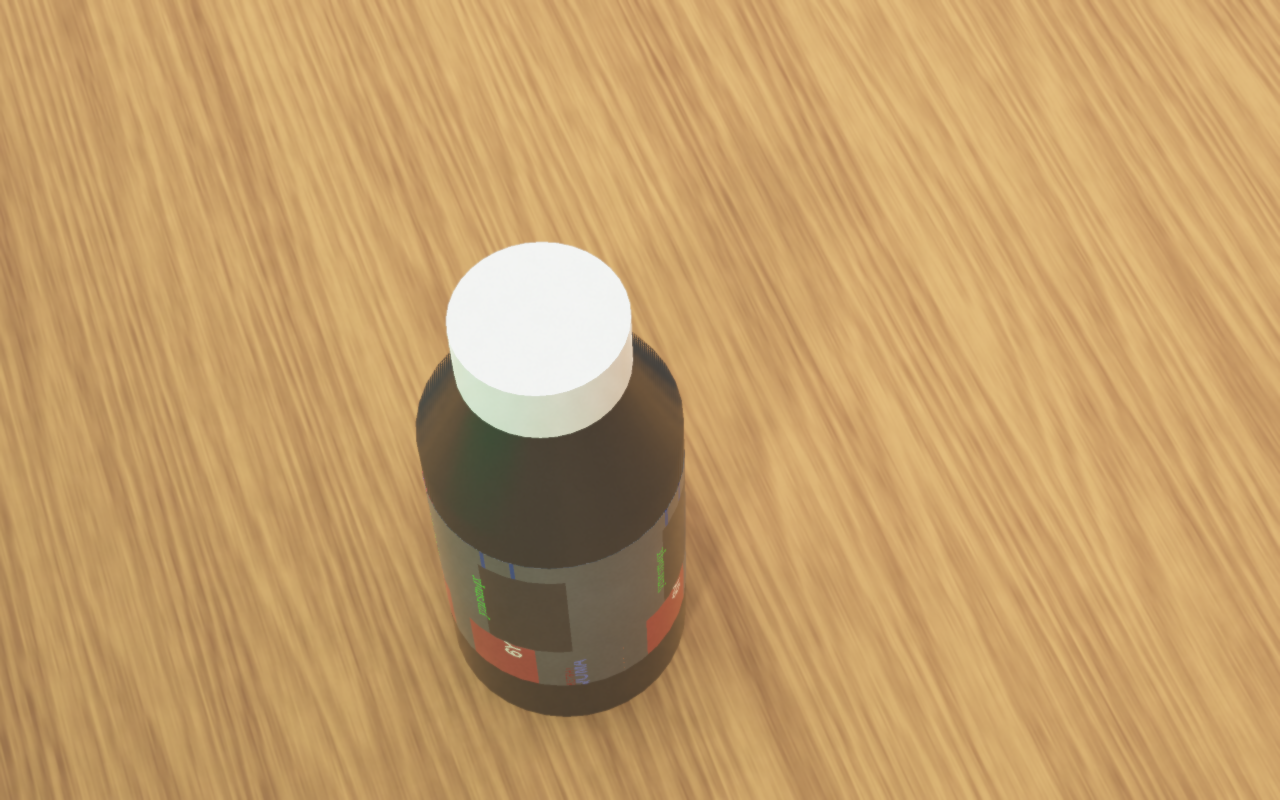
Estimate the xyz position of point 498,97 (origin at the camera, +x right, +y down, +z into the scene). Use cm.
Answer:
(-3.3, -7.1, 52.8)

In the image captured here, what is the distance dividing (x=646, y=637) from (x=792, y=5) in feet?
0.598

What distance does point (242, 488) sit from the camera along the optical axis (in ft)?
1.556

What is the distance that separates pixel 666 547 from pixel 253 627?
0.098 meters

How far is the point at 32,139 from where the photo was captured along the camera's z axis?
20.64 inches

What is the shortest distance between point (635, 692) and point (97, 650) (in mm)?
109

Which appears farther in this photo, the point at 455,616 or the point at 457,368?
the point at 455,616

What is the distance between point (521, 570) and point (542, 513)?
0.018 metres

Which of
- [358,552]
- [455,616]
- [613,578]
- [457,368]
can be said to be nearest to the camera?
[457,368]

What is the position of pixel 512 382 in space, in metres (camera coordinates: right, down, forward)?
(-0.020, -0.003, 0.361)

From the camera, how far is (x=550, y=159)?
51.8 centimetres

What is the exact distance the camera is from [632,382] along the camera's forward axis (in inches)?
14.92

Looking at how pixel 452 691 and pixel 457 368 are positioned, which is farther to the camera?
pixel 452 691

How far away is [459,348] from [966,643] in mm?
141

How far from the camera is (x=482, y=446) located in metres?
0.376

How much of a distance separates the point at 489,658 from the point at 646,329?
0.305 feet

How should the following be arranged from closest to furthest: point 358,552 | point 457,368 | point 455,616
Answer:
1. point 457,368
2. point 455,616
3. point 358,552

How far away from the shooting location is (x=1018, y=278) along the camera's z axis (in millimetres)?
498

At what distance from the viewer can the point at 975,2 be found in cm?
54.0

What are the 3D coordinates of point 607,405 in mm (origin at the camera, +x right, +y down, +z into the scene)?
(-5, 1, 371)

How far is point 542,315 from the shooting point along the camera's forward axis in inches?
14.46

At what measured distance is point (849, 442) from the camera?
47.7 centimetres

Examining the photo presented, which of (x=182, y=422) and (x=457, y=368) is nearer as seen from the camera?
(x=457, y=368)
